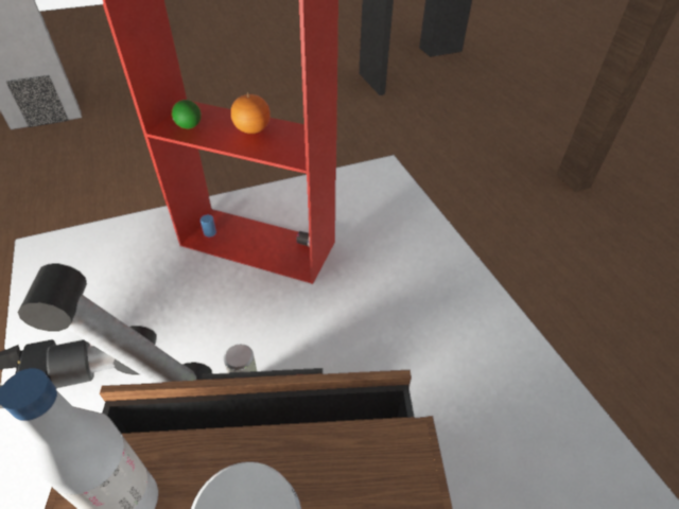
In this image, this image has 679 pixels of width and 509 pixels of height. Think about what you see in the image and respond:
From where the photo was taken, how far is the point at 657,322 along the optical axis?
1.814 meters

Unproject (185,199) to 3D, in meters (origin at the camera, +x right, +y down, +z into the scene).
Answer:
(-0.377, -0.133, 1.168)

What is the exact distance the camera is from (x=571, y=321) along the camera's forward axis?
5.943 feet

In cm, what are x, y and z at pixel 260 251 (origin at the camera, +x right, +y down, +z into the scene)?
(-19.7, -0.7, 119.2)

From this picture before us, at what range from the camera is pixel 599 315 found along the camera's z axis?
183.5 centimetres

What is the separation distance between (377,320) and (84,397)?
1.981 ft

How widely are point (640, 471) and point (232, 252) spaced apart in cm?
94.7

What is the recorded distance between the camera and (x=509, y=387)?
94.9cm

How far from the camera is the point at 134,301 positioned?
3.555 feet

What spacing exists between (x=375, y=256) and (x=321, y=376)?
0.625 m

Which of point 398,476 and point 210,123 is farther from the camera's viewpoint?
point 210,123

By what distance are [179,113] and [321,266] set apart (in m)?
0.465

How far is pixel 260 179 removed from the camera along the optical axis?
2393 mm

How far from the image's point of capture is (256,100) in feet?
3.080

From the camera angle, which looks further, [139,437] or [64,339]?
[64,339]

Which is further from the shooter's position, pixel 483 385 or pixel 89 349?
pixel 483 385

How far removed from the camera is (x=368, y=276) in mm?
1148
